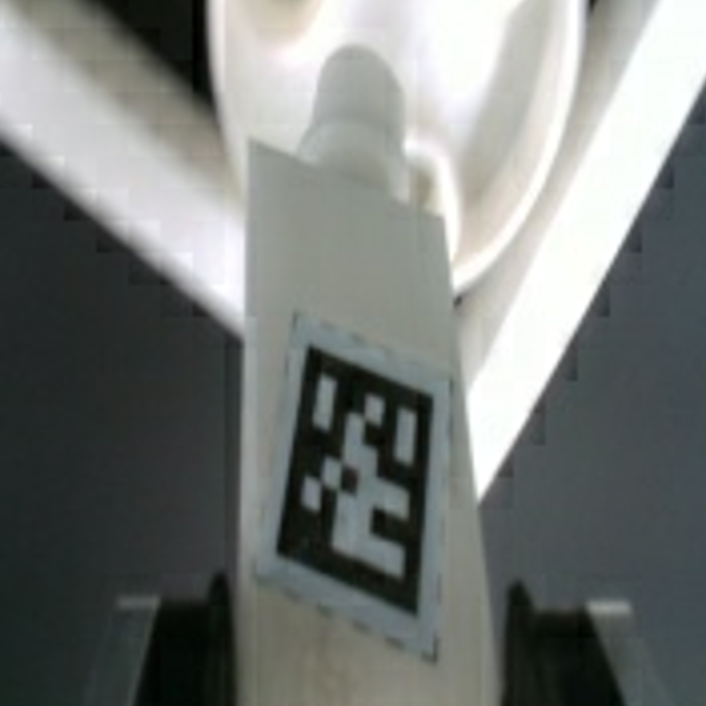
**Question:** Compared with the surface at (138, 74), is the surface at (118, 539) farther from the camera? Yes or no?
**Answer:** yes

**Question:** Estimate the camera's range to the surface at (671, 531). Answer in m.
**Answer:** 0.267 m

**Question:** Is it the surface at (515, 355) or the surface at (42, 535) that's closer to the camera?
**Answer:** the surface at (515, 355)

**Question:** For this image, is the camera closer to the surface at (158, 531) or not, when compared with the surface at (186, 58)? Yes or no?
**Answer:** no

